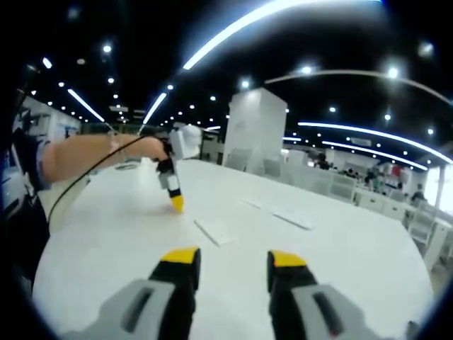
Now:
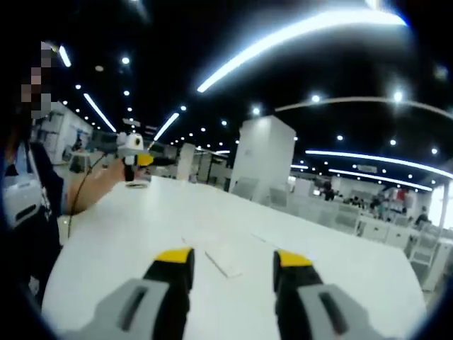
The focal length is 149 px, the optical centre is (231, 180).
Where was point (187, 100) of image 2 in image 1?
[173, 79]
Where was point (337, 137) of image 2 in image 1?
[330, 109]
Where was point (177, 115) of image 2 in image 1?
[164, 95]
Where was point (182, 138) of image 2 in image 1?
[172, 118]
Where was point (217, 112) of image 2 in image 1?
[205, 88]
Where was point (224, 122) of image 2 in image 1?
[212, 98]
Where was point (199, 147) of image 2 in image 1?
[189, 125]
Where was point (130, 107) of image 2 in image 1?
[116, 94]
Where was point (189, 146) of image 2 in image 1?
[179, 125]
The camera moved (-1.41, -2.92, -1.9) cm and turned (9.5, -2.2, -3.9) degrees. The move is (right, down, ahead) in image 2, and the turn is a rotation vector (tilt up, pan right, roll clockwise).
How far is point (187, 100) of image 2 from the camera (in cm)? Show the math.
Match in image 1: (173, 79)
Lens distortion: too large to triangulate
Depth ≈ 332.7 cm
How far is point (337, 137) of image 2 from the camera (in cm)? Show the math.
Match in image 1: (330, 109)
Lens distortion: too large to triangulate
Depth ≈ 341.8 cm
